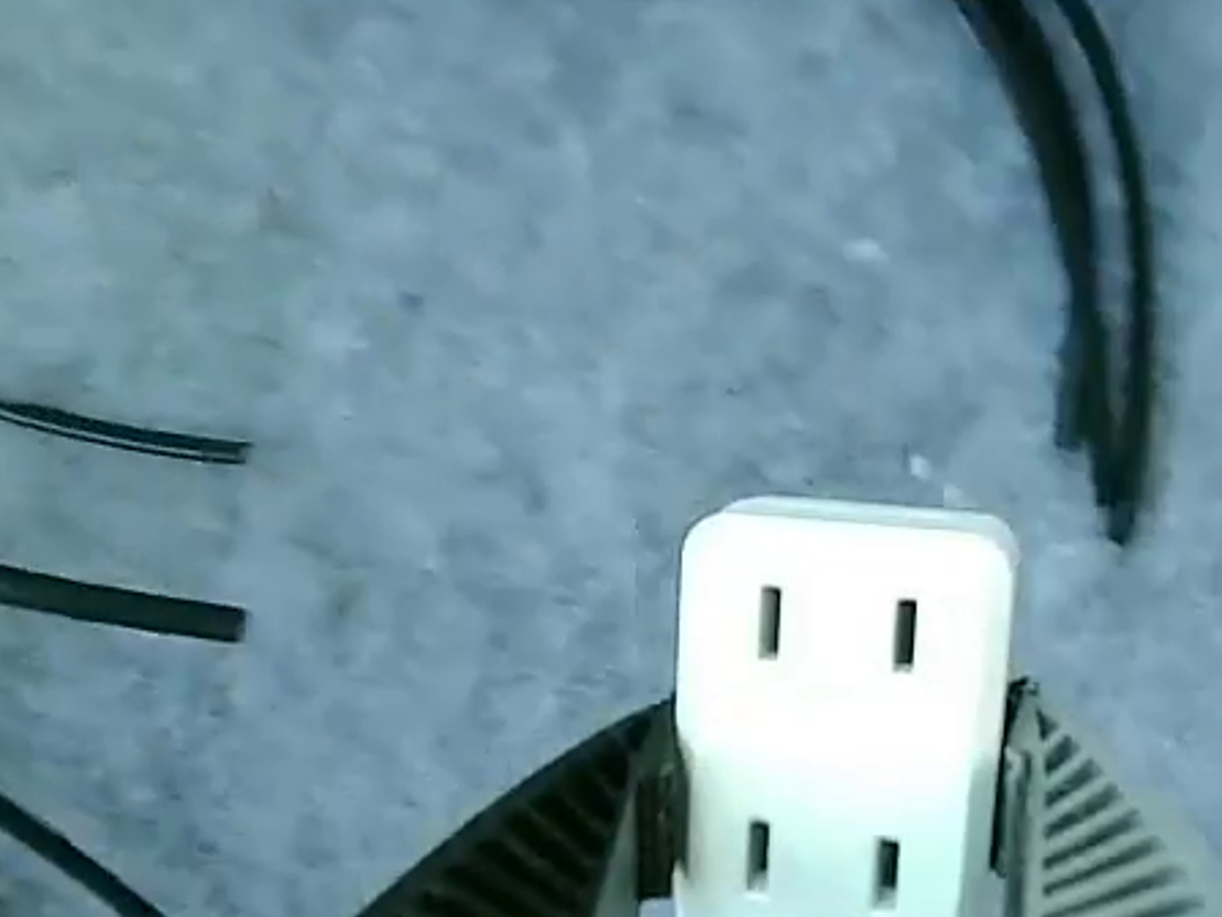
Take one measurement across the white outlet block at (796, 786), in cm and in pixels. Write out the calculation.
True span ≈ 3.0 cm
Opposite edges: (691, 779), (993, 800)
Span in the image = √((993 - 691)² + (800 - 779)²) = 303 px
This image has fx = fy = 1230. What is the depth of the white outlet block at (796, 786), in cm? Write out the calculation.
Depth = focal length × true span / span in the image = 1230 × 3.0 / 303 = 12.2 cm
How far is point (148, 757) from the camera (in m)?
0.235
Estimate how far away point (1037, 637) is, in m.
0.218
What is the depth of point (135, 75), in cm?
18.7
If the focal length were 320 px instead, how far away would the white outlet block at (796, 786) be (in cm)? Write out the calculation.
Depth = focal length × true span / span in the image = 320 × 3.0 / 303 = 3.2 cm
